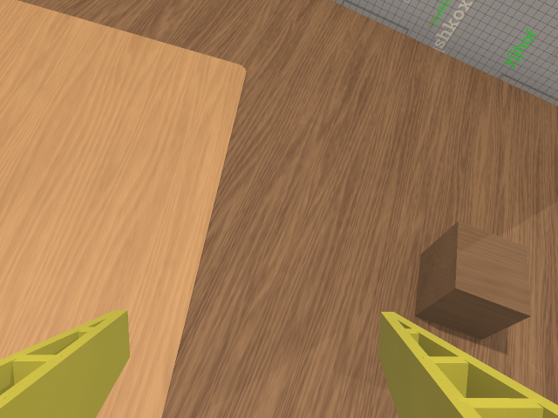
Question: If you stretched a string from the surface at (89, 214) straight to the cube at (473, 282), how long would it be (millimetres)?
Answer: 256 millimetres

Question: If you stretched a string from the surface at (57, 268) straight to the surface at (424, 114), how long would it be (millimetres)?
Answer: 352 millimetres

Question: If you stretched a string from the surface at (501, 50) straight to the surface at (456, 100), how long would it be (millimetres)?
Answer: 83 millimetres

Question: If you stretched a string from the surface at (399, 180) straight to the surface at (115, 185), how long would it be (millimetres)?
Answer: 232 millimetres

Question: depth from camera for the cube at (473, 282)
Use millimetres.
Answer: 291 millimetres

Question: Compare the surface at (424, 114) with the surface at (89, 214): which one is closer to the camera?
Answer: the surface at (89, 214)

